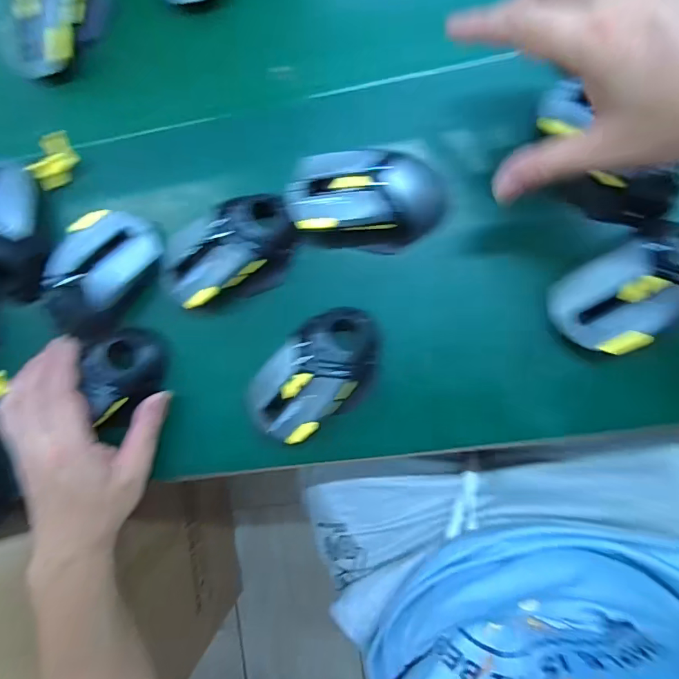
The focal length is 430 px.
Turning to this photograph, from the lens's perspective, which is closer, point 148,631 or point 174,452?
point 174,452

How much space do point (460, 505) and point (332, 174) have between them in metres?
0.341

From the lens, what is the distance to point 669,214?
318mm

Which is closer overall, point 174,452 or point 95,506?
point 95,506

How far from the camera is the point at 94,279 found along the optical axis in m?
0.338

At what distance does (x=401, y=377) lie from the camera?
0.349 m

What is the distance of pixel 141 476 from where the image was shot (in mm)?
352

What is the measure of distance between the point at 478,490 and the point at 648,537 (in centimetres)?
14.6

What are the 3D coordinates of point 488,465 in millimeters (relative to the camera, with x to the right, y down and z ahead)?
(162, 136, 479)

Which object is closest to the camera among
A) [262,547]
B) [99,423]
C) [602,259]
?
[602,259]

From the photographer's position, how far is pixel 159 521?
812 millimetres

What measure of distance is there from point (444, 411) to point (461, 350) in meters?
0.050

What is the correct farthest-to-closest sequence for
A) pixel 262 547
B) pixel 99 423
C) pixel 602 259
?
1. pixel 262 547
2. pixel 99 423
3. pixel 602 259

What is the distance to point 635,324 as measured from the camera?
29.9 centimetres

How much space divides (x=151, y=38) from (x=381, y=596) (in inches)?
23.42

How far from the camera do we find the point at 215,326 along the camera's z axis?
0.364 metres

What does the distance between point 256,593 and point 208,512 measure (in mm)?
336

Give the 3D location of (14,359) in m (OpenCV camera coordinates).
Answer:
(-0.291, 0.017, 0.382)

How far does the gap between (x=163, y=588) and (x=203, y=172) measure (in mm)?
756

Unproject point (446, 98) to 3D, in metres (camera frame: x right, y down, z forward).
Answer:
(0.097, -0.219, 0.385)

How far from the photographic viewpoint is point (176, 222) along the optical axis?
0.362 m

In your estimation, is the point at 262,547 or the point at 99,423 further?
the point at 262,547

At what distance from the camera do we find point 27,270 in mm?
370
